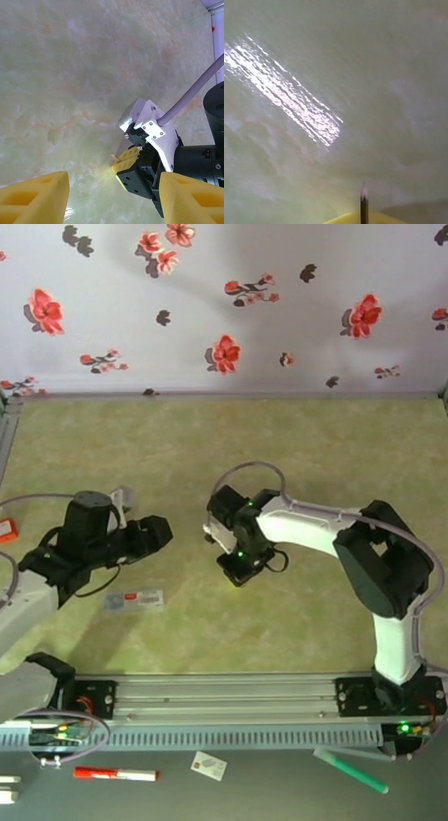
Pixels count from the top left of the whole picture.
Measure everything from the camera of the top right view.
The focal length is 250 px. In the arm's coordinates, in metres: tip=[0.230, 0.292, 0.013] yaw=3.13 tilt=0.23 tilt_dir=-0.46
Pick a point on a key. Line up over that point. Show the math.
Key: at (363, 201)
Spot straight below the gripper: (364, 221)
Error right in the picture ≈ 0.000 m
Error up in the picture ≈ 0.010 m
Picture right, in the arm's axes = (cos(yaw), sin(yaw)) = (cos(3.13), sin(3.13)) = (-1.000, 0.012)
Picture up, in the arm's axes = (-sin(yaw), cos(yaw)) = (-0.012, -1.000)
Move = error right * picture right + error up * picture up = 0.000 * (-1.000, 0.012) + 0.010 * (-0.012, -1.000) = (0.000, -0.010) m
Target = tip + move = (0.230, 0.292) + (0.000, -0.010) = (0.230, 0.282) m
Length of the move = sqrt(0.000^2 + (-0.010)^2) = 0.010 m
Lined up before the move (within 0.02 m)? 0.010 < 0.02, so yes
